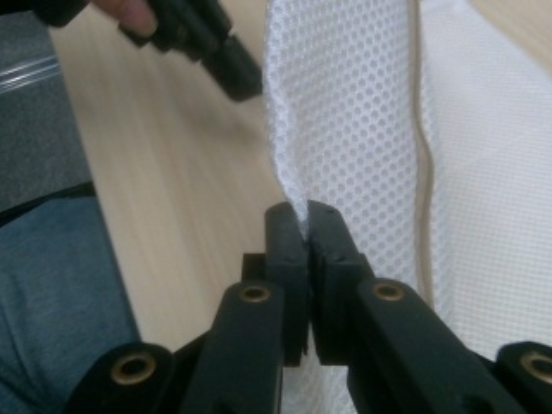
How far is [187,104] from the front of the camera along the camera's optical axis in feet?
0.90

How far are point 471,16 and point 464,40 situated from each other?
0.03m

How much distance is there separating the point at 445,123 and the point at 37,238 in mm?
315

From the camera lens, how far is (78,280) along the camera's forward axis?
0.27 m

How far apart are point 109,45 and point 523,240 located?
13.01 inches

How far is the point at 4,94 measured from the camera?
1.08 m

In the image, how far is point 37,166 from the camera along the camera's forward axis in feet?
3.25

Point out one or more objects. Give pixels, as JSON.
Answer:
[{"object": "mesh cloth", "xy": [349, 111]}]

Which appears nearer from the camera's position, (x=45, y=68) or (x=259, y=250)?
(x=259, y=250)

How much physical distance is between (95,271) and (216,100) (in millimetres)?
156

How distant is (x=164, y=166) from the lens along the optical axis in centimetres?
25.4

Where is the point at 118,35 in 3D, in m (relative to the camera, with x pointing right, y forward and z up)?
(-0.131, 0.304, 0.142)

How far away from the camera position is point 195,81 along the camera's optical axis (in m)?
0.28

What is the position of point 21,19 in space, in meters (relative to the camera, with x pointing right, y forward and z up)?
(-0.838, 1.198, 0.617)

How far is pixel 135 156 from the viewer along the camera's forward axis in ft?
0.84

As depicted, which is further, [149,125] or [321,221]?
[149,125]

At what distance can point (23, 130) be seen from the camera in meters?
1.03

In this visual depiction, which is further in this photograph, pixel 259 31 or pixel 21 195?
pixel 21 195
